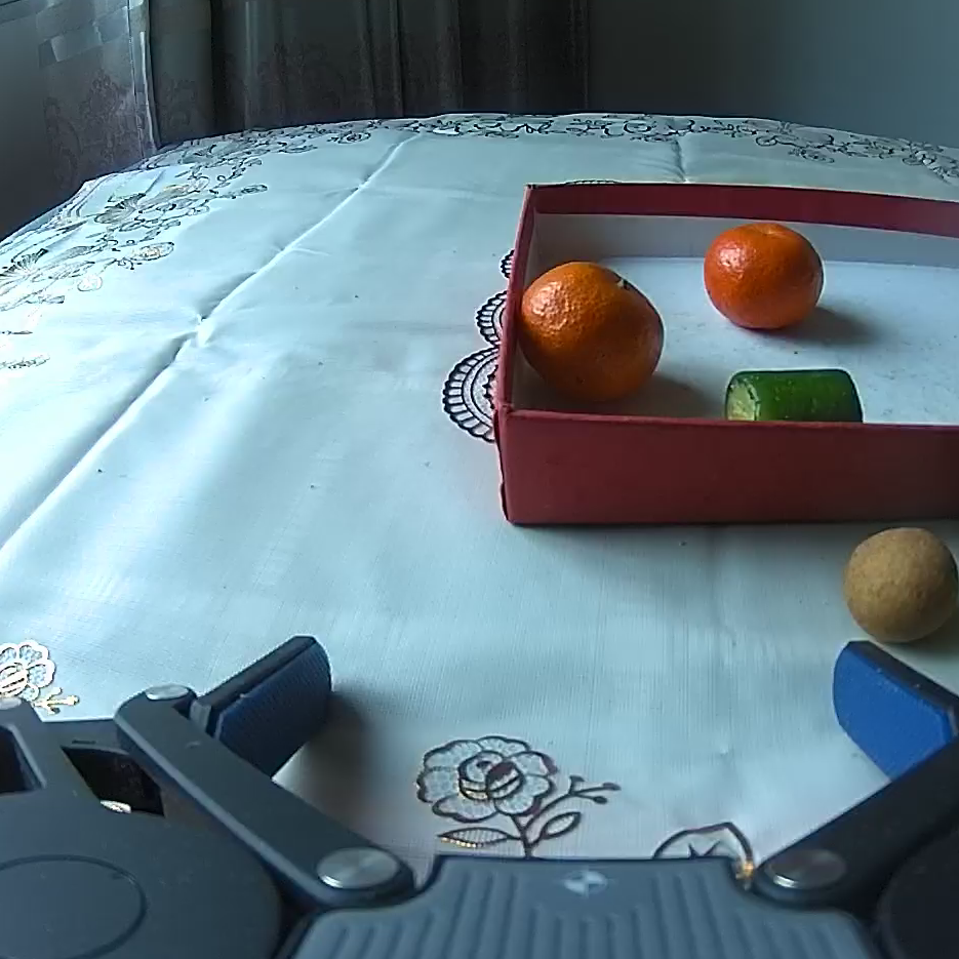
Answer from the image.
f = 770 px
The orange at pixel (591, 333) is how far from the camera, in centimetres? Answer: roughly 21.6 cm
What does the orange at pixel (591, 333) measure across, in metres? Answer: roughly 0.044 m
